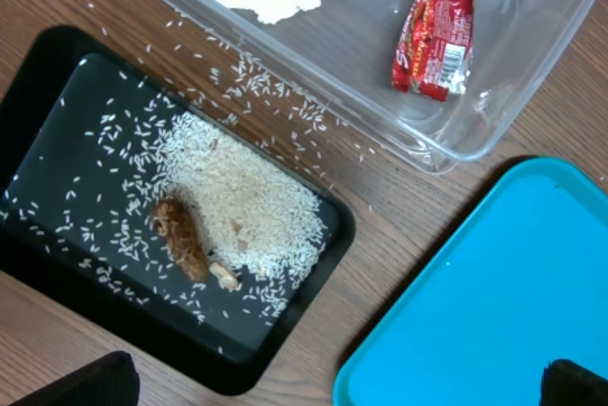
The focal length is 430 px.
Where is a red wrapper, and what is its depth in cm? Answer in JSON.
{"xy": [435, 42], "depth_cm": 32.1}
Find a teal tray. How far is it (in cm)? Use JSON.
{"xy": [551, 283], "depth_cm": 38.5}
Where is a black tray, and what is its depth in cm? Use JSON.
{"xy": [34, 150], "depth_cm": 33.9}
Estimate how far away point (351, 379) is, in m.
0.387
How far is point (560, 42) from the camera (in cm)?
34.8
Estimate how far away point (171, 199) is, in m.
0.350
